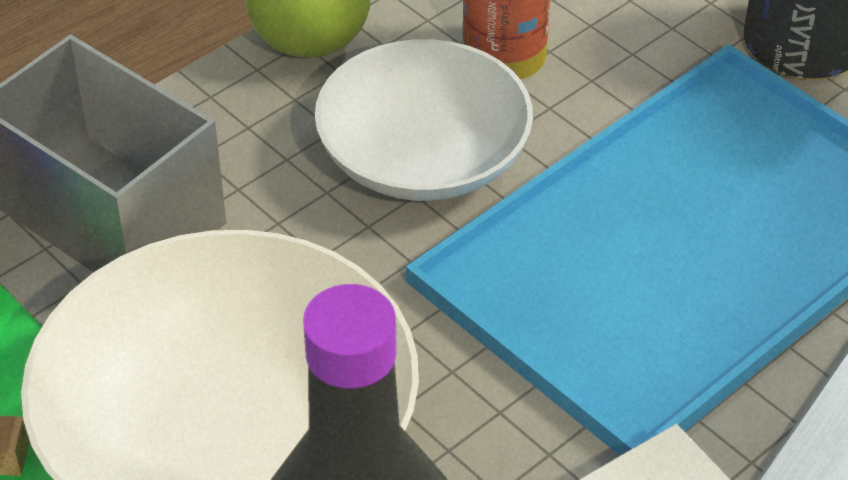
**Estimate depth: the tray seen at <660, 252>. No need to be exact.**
102 cm.

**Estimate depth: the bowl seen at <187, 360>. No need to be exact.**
97 cm.

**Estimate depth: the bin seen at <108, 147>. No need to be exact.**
107 cm.

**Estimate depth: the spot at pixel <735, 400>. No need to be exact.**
96 cm.

